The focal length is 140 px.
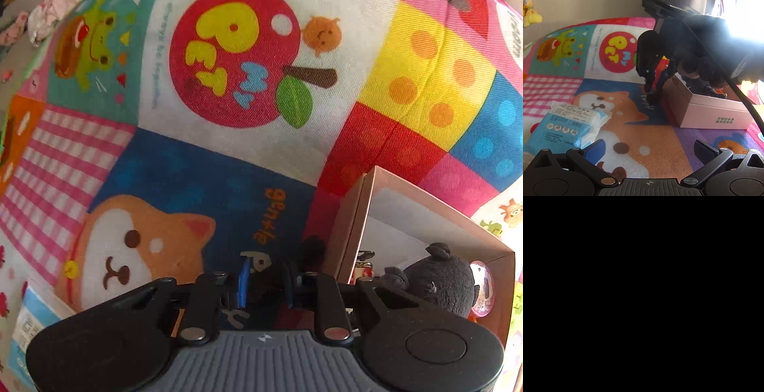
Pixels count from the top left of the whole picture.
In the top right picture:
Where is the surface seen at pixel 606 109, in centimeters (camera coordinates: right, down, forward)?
(-7.1, 2.2, 25.9)

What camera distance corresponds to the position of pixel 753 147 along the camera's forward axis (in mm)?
213

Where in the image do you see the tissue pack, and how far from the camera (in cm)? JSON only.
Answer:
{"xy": [564, 125], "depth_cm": 13.6}

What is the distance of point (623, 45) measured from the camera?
1.294 feet

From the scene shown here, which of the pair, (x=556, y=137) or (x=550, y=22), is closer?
(x=556, y=137)

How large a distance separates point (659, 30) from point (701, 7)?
643 millimetres

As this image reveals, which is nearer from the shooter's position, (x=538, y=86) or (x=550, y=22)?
(x=538, y=86)

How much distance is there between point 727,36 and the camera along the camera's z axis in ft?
0.422

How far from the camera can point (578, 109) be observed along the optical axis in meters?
0.171

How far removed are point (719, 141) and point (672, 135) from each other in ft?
0.309

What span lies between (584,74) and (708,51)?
337 mm

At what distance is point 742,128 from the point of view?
0.264 meters

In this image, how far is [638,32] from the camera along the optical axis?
15.95 inches

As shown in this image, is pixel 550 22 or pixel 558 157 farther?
pixel 550 22

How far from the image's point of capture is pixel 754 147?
0.700 ft

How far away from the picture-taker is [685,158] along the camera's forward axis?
18.0cm

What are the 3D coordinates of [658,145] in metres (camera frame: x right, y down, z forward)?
(0.022, 0.070, 0.198)

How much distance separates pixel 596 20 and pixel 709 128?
18.85 inches
